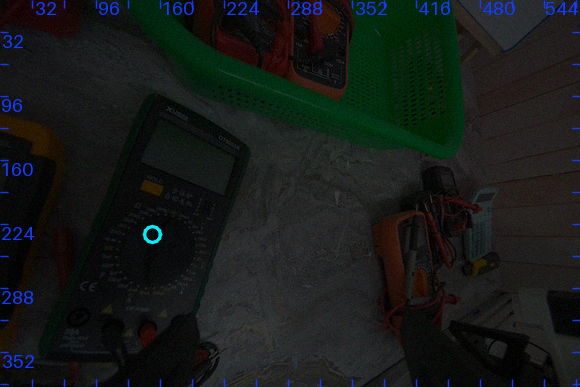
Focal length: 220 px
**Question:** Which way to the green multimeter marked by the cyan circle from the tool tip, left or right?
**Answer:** left

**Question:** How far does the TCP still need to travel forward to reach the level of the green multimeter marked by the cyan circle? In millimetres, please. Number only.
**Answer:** 59

